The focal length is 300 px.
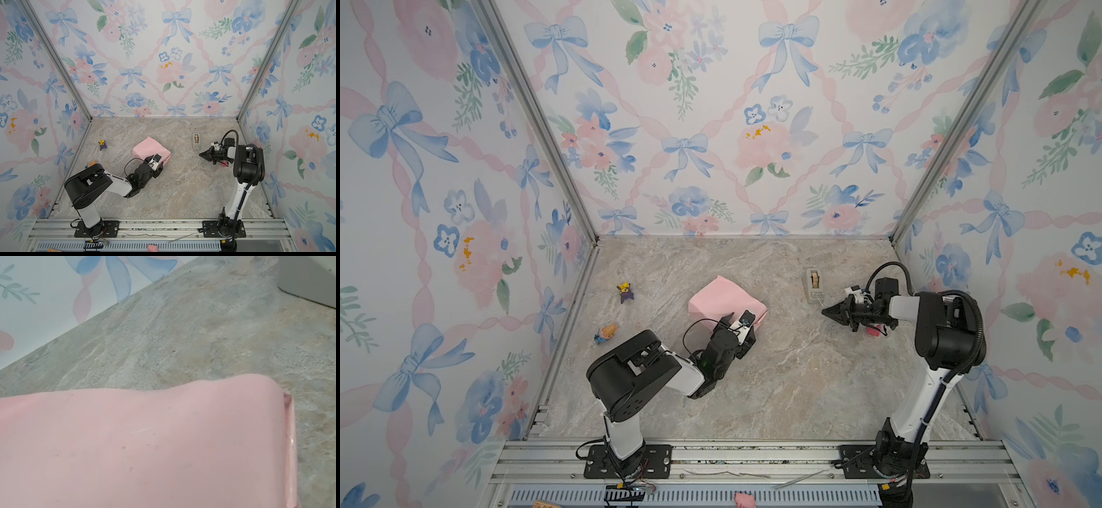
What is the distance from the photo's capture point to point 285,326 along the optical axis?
0.955 ft

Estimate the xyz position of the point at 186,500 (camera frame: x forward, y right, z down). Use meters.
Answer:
(0.103, 0.007, 0.040)

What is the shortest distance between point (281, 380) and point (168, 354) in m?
0.130

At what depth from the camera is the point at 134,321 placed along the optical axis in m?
0.410

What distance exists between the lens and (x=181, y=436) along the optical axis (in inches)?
4.99

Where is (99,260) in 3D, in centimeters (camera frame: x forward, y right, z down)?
(47.5, -10.2, -16.9)

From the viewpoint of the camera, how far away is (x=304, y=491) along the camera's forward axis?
170 millimetres

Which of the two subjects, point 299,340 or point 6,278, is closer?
point 299,340

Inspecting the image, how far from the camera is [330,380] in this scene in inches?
8.82

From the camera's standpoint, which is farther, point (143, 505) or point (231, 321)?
point (231, 321)

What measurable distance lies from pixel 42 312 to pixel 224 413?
414mm

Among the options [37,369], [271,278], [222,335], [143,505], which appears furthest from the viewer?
[37,369]

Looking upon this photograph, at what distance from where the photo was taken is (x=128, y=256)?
19.26 inches

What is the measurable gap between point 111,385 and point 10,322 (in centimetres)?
22.6

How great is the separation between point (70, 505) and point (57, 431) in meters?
0.050

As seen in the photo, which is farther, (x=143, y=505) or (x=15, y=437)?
(x=15, y=437)

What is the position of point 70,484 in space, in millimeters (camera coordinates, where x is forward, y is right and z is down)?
(131, -42, 42)

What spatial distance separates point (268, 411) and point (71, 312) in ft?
1.395

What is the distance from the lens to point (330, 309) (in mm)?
284

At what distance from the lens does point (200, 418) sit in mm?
130

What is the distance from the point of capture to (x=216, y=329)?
0.331 metres

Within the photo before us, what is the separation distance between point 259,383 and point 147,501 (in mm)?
69

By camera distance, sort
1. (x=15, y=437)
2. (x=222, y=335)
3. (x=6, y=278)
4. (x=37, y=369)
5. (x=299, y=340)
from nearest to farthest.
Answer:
(x=15, y=437) < (x=299, y=340) < (x=222, y=335) < (x=37, y=369) < (x=6, y=278)
